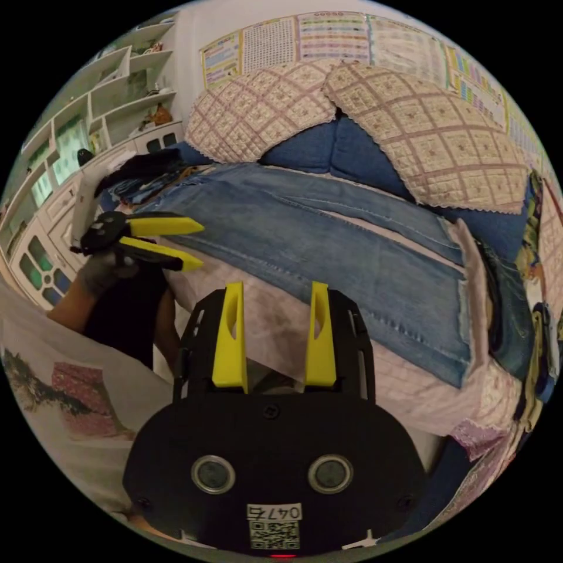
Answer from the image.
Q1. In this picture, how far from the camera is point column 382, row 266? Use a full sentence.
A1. The depth of point column 382, row 266 is 28.5 centimetres.

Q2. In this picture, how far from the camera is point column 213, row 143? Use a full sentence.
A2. The depth of point column 213, row 143 is 64.7 centimetres.

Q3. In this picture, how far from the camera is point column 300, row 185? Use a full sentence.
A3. The depth of point column 300, row 185 is 49.8 centimetres.

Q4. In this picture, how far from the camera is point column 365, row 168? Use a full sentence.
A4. The depth of point column 365, row 168 is 48.0 centimetres.

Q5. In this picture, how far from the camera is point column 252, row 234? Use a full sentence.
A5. The depth of point column 252, row 234 is 34.0 centimetres.

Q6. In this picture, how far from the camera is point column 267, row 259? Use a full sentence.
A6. The depth of point column 267, row 259 is 30.0 centimetres.

